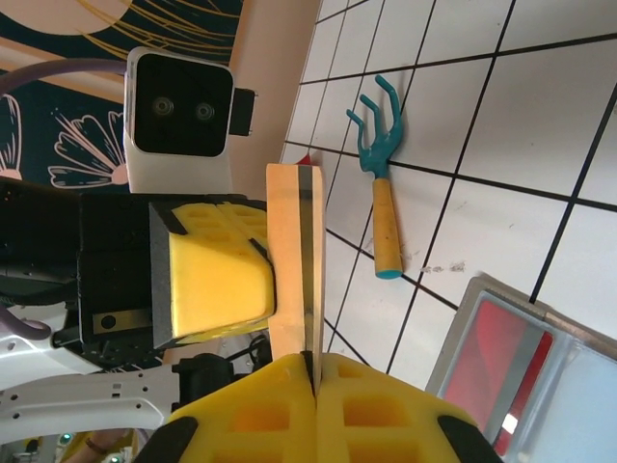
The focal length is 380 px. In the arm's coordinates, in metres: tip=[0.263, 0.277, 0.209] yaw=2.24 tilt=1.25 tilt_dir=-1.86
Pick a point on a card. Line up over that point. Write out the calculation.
Card: pixel (294, 260)
Where the gripper would land: right of the picture
Offset right in the picture ≈ 0.001 m
Offset up in the picture ≈ 0.029 m
Picture right, in the arm's axes = (cos(yaw), sin(yaw)) = (cos(2.24), sin(2.24)) = (-0.620, 0.784)
Picture up, in the arm's axes = (-sin(yaw), cos(yaw)) = (-0.784, -0.620)
Move = offset right × picture right + offset up × picture up = 0.001 × (-0.620, 0.784) + 0.029 × (-0.784, -0.620) = (-0.023, -0.017) m
Goal = tip + move = (0.263, 0.277) + (-0.023, -0.017) = (0.240, 0.260) m
Distance to move = √((-0.023)² + (-0.017)²) = 0.029 m
Lined up to begin with (within 0.02 m)? 0.029 ≥ 0.02, so no
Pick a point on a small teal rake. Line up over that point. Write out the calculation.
Small teal rake: pixel (379, 183)
Where the gripper would land: right of the picture
Offset right in the picture ≈ -0.166 m
Offset up in the picture ≈ 0.199 m
Picture right, in the arm's axes = (cos(yaw), sin(yaw)) = (cos(2.24), sin(2.24)) = (-0.620, 0.784)
Picture up, in the arm's axes = (-sin(yaw), cos(yaw)) = (-0.784, -0.620)
Move = offset right × picture right + offset up × picture up = -0.166 × (-0.620, 0.784) + 0.199 × (-0.784, -0.620) = (-0.053, -0.254) m
Goal = tip + move = (0.263, 0.277) + (-0.053, -0.254) = (0.210, 0.023) m
Distance to move = √((-0.053)² + (-0.254)²) = 0.259 m
Lined up to begin with (within 0.02 m)? 0.259 ≥ 0.02, so no
